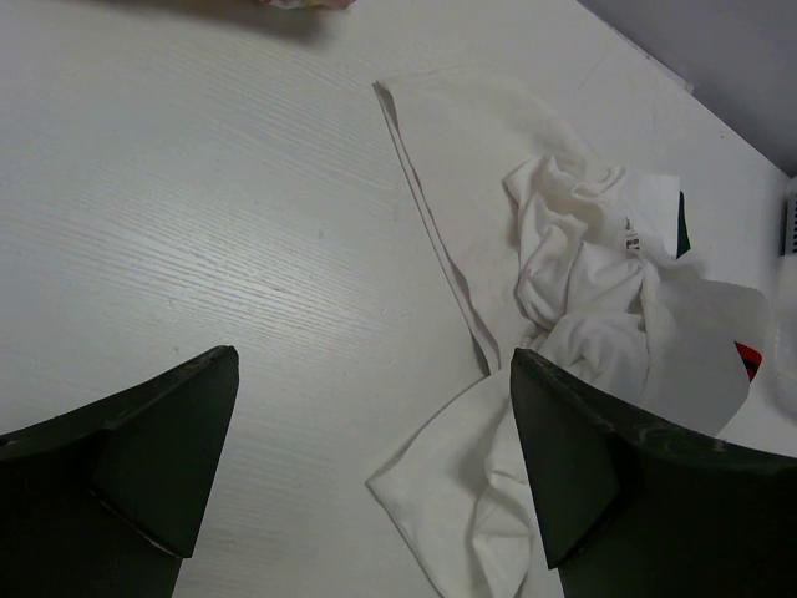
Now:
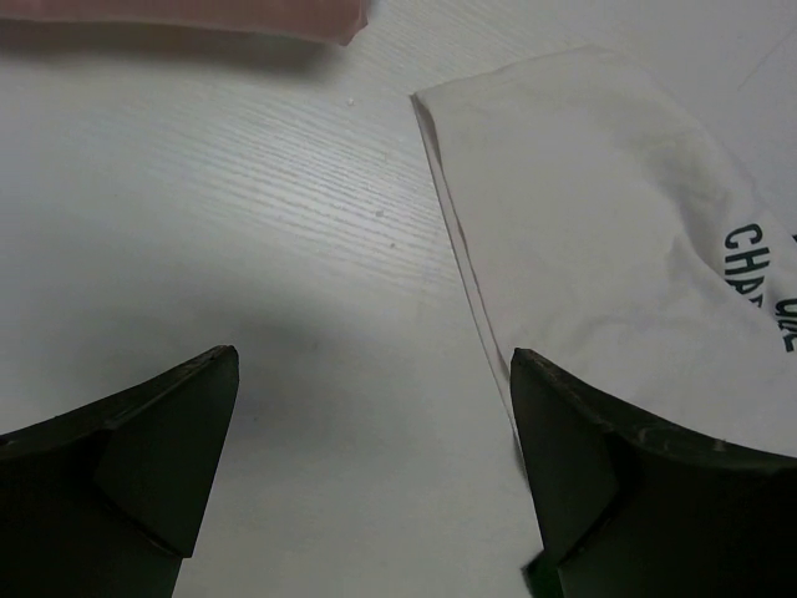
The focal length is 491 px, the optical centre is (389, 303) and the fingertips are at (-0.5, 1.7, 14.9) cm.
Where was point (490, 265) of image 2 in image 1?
[437, 201]
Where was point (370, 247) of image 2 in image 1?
[353, 165]
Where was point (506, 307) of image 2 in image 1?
[454, 234]
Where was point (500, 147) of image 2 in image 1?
[436, 122]
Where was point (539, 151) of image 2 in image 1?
[462, 127]
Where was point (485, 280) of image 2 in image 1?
[436, 213]
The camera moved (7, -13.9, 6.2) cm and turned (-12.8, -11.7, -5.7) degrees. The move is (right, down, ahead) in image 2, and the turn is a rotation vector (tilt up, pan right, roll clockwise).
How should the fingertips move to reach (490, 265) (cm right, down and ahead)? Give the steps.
Same point in image 1: (437, 201)
Lens distortion: small
Corrected for the turn = (437, 201) rotated by (12.8, 11.7, 5.7) degrees = (567, 82)
Disparity in y = 82 − 265 = -183 px
Pixels from centre = 82 − 303 = -221 px
Depth = (focal length × move down − pixels from centre × move ahead) / disparity = (491 × (-13.9) − (-221) × 6.2) / (-183) = (-6824.9 − (-1370.2)) / (-183) = -5454.7 / (-183) = 29.8 cm
Right of the camera = (x − centre x) × depth / focal length = (490 − 389) × 29.8 / 491 = 6.1 cm
Down from the camera = (y − centre y) × depth / focal length = (265 − 303) × 29.8 / 491 = -2.3 cm
From the fingertips = (right, down, depth) − fingertips = (6.1, -2.3, 29.8) − (-0.5, 1.7, 14.9) = (6.6, -4.0, 14.9) cm
Between the fingers? no
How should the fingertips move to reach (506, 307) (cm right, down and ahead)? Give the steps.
Same point in image 1: (454, 234)
Lens distortion: small
Corrected for the turn = (454, 234) rotated by (12.8, 11.7, 5.7) degrees = (581, 122)
Disparity in y = 122 − 307 = -185 px
Pixels from centre = 122 − 303 = -181 px
Depth = (focal length × move down − pixels from centre × move ahead) / disparity = (491 × (-13.9) − (-181) × 6.2) / (-185) = (-6824.9 − (-1122.2)) / (-185) = -5702.7 / (-185) = 30.8 cm
Right of the camera = (x − centre x) × depth / focal length = (506 − 389) × 30.8 / 491 = 7.3 cm
Down from the camera = (y − centre y) × depth / focal length = (307 − 303) × 30.8 / 491 = 0.3 cm
From the fingertips = (right, down, depth) − fingertips = (7.3, 0.3, 30.8) − (-0.5, 1.7, 14.9) = (7.8, -1.4, 15.9) cm
Between the fingers? no
